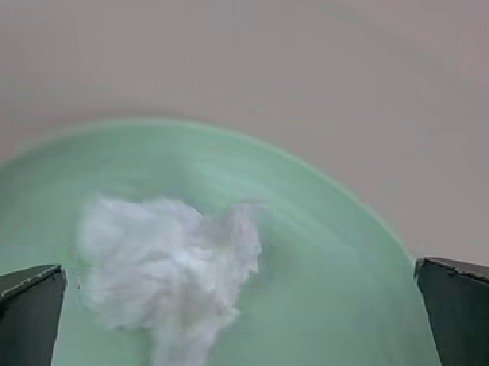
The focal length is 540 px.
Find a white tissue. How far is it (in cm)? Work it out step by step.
Pixel: (149, 278)
Endpoints: (88, 303), (235, 306)
Span in pixels = √((235 - 88)² + (306 - 303)²) = 147 px
Physical span ≈ 5.1 cm
Depth = focal length · physical span / span in pixels = 540 · 5.1 / 147 = 18.7 cm
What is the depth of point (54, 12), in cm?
25.2
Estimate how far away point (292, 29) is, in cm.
29.0
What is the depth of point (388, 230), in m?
0.227
